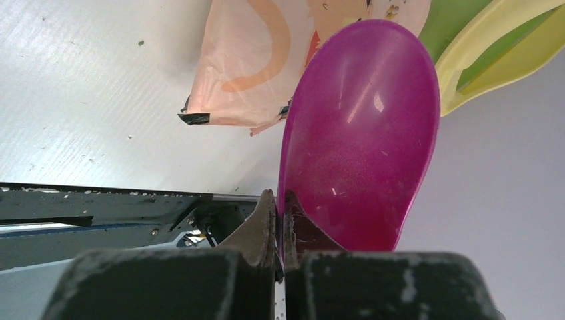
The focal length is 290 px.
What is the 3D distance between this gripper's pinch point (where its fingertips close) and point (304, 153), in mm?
25

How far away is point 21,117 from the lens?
190 millimetres

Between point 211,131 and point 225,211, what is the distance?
0.683ft

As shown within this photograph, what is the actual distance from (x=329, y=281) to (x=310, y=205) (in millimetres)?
129

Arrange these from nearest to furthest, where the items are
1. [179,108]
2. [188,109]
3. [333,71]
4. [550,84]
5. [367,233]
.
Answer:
1. [333,71]
2. [367,233]
3. [188,109]
4. [179,108]
5. [550,84]

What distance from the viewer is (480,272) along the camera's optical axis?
0.60 meters

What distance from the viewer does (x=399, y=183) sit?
16.9cm

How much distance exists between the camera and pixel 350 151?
0.535 ft

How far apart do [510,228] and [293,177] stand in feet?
2.16

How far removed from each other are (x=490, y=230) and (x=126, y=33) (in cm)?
72.7

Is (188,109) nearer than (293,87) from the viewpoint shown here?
Yes

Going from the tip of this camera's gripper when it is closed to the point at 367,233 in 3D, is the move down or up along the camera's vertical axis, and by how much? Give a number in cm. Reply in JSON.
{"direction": "down", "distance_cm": 2.4}

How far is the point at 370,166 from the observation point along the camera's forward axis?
0.17 meters

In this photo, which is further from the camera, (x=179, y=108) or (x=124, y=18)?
(x=179, y=108)

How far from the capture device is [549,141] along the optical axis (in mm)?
580

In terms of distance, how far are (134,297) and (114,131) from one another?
0.836ft

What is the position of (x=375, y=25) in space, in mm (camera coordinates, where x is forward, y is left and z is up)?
(134, -43, 64)

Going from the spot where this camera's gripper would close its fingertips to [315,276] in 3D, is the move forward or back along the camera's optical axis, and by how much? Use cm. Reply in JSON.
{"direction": "back", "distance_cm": 11.7}

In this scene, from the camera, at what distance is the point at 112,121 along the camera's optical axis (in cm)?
23.7

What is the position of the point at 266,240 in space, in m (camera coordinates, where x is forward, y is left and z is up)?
(0.083, 0.005, -0.023)

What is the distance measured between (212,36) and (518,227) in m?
0.70

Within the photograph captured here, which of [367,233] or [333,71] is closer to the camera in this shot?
[333,71]

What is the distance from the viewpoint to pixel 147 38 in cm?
20.1

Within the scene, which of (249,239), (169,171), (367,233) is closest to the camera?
(249,239)

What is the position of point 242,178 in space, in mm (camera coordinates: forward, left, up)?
(478, 69, -28)

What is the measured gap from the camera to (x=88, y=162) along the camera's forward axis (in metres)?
0.25

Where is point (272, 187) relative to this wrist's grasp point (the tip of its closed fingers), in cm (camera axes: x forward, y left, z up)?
(45.3, 2.3, -3.7)
